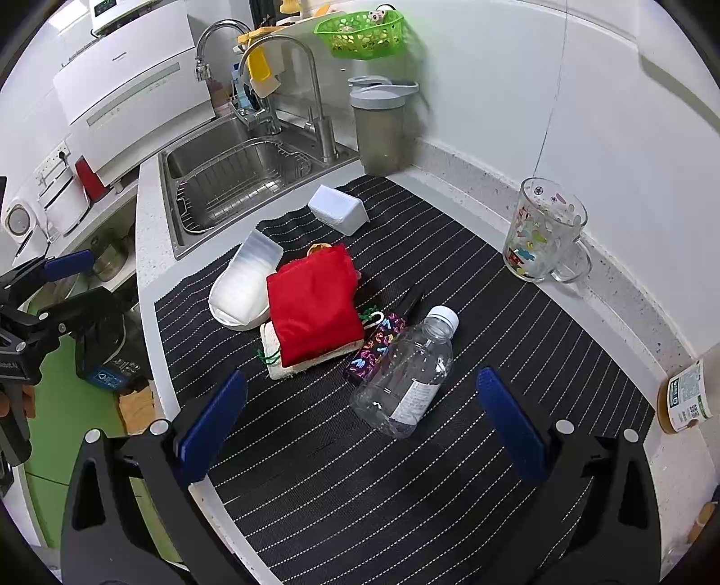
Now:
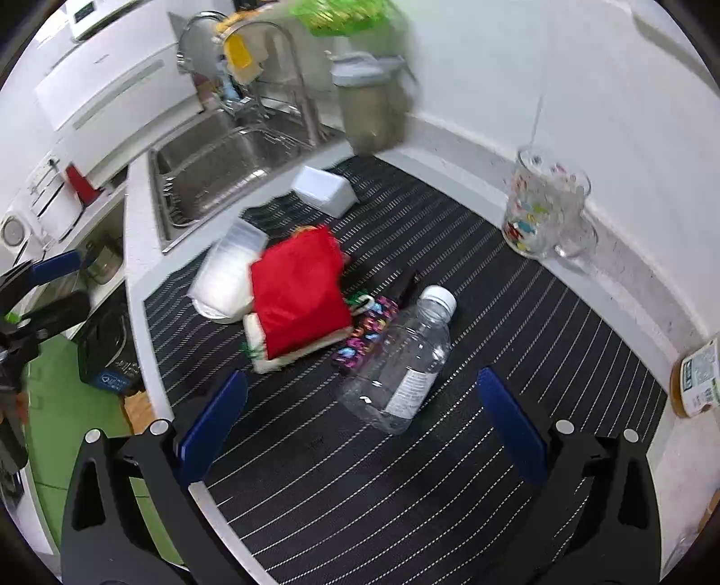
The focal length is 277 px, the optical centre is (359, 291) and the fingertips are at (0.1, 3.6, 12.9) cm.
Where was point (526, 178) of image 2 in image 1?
[527, 208]
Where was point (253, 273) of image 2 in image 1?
[269, 285]
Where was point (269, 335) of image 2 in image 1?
[284, 344]
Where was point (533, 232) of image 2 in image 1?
[532, 258]
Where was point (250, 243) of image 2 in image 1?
[266, 255]
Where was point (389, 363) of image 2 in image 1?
[396, 374]
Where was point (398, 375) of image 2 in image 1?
[404, 385]
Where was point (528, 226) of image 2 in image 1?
[527, 253]
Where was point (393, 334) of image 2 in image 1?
[401, 347]
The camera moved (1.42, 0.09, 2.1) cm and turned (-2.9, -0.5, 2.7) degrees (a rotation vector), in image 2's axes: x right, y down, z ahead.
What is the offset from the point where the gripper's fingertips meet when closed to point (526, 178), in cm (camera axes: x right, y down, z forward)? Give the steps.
Match in image 1: (527, 208)
Lens distortion: too large to triangulate
Estimated depth ≈ 21.4 cm
Right of the camera ≈ 16.0 cm
Down from the camera ≈ -10.8 cm
Offset = (right, down, depth) − fingertips = (16.0, -10.8, 21.4) − (0.1, 3.6, 12.9) = (15.9, -14.4, 8.5) cm
Is that point where the fingertips would close? no
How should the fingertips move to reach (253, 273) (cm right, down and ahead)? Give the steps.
Match in image 1: (269, 285)
Lens distortion: too large to triangulate
Estimated depth ≈ 25.7 cm
Right of the camera ≈ -10.4 cm
Down from the camera ≈ -1.8 cm
Offset = (right, down, depth) − fingertips = (-10.4, -1.8, 25.7) − (0.1, 3.6, 12.9) = (-10.5, -5.4, 12.8) cm
Is that point where the fingertips would close? no
